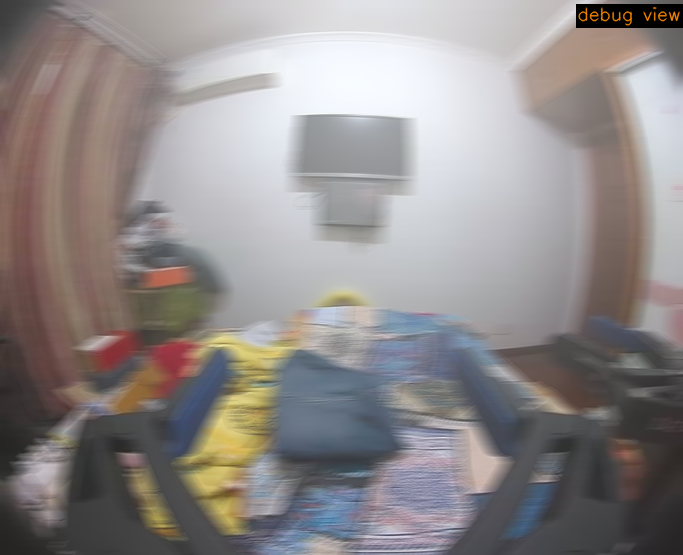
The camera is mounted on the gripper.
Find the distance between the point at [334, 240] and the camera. That's 1.67 m.
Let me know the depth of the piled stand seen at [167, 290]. About 1.28 m.
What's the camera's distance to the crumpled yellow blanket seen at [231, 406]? About 0.50 m.
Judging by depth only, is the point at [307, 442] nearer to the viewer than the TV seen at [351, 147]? yes
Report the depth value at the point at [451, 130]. 1.50 m from the camera.
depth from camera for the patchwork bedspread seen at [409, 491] About 0.30 m from the camera.
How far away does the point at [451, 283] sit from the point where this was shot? Around 1.70 m.
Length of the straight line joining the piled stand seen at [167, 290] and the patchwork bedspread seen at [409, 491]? Looks like 1.51 m.
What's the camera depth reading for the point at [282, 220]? I'd say 1.65 m.
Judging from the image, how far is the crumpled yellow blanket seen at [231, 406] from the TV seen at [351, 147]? Roughly 1.50 m.
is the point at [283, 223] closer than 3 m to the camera yes
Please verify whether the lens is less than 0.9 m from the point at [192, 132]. no
